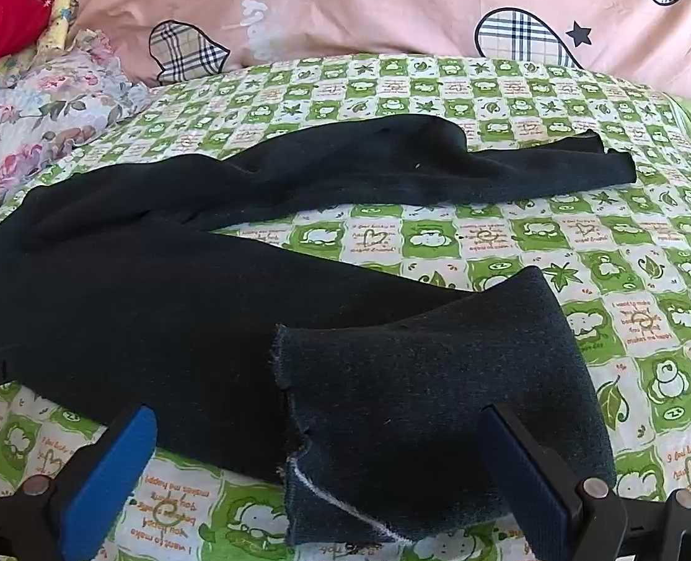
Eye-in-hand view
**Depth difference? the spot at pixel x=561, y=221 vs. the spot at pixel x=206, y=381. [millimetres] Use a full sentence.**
The difference in camera distance, the spot at pixel x=561, y=221 minus the spot at pixel x=206, y=381, is 71 mm.

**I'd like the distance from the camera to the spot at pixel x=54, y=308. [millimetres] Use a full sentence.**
Looking through the camera, the spot at pixel x=54, y=308 is about 220 mm away.

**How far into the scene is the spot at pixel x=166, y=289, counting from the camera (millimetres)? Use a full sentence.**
The camera sees the spot at pixel x=166, y=289 at a depth of 220 mm.

